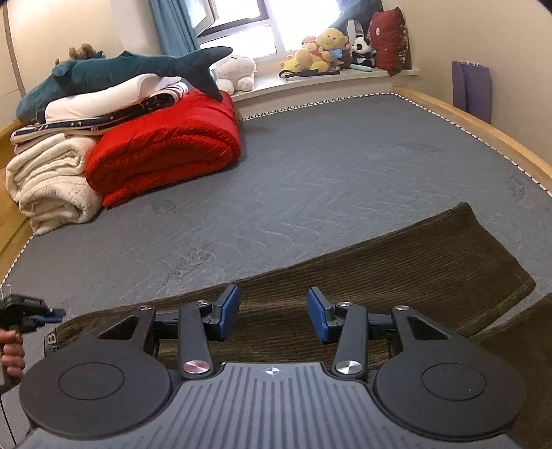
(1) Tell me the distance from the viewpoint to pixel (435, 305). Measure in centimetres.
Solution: That's 29.8 cm.
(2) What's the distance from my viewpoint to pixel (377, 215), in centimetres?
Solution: I'd say 47.1 cm.
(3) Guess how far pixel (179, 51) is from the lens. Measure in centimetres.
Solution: It's about 124.8 cm away.
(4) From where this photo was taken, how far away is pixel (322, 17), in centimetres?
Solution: I'd say 136.3 cm.
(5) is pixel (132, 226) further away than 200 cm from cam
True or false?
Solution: False.
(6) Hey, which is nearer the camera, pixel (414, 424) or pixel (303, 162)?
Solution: Pixel (414, 424) is in front.
